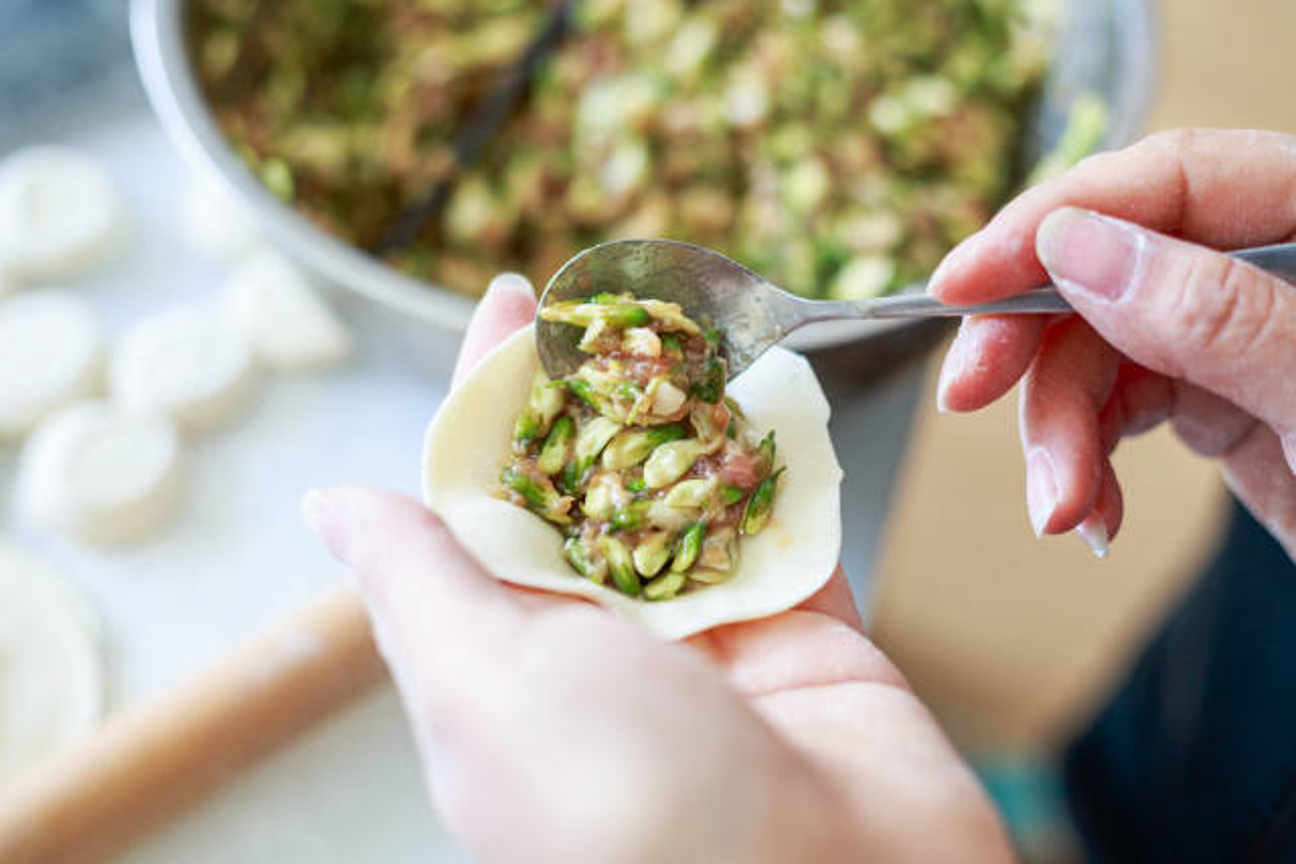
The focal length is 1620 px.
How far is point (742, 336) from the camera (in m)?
0.292
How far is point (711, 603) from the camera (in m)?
0.273
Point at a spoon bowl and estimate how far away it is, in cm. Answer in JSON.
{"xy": [673, 284], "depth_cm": 29.3}
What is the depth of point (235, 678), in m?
0.334
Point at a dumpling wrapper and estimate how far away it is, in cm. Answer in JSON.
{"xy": [541, 545], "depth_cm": 27.7}
